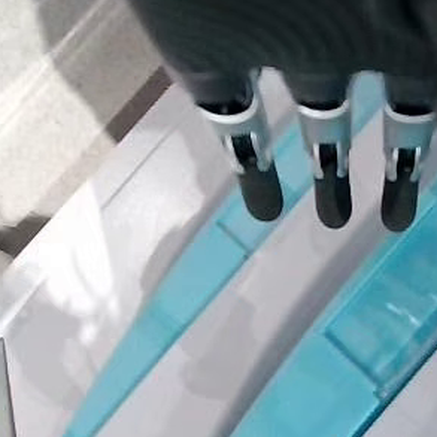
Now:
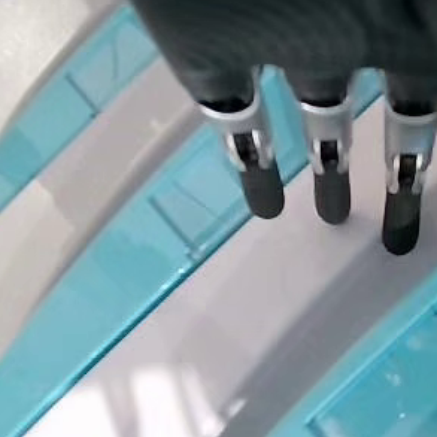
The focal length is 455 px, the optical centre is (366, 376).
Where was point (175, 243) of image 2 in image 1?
[357, 382]
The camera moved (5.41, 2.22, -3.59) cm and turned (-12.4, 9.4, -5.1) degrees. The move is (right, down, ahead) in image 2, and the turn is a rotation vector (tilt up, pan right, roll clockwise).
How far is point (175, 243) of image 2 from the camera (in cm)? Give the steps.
Same point in image 1: (357, 382)
Lens distortion: small
Without the rotation = (357, 382) rotated by (12.4, -9.4, 5.1) degrees = (284, 277)
Parallax in x = 284 − 175 = 109 px
Pixels from centre = 284 − 366 = -82 px
Depth = (focal length × move right − pixels from centre × move ahead) / parallax = (455 × 5.41 − (-82) × (-3.59)) / 109 = (2461.55 − 294.38) / 109 = 2167.17 / 109 = 19.9 cm
